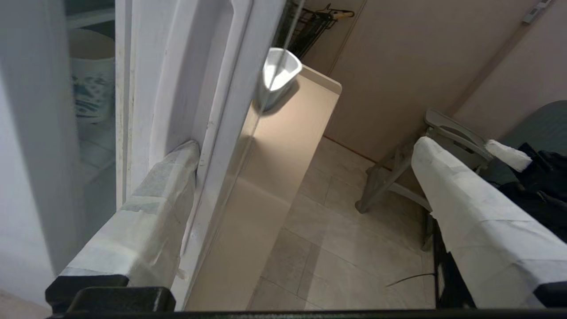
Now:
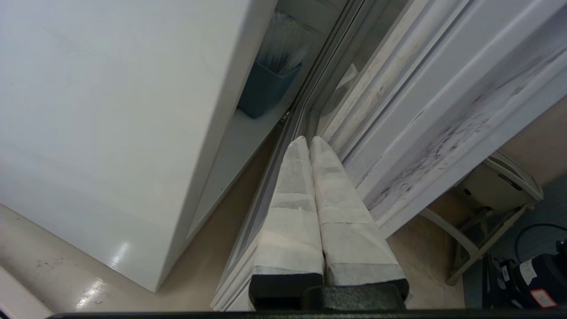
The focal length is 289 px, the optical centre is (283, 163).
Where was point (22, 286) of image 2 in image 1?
out of view
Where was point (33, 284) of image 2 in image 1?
out of view
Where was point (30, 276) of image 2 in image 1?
out of view
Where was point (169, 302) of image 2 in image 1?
out of view
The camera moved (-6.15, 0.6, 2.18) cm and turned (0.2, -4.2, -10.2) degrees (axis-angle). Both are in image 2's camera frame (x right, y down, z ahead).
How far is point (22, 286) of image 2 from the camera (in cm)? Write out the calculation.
In image 1: out of view, so can't triangulate
Estimated depth ≈ 22.7 cm
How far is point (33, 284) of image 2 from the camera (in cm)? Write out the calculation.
In image 1: out of view, so can't triangulate
Estimated depth ≈ 23.1 cm
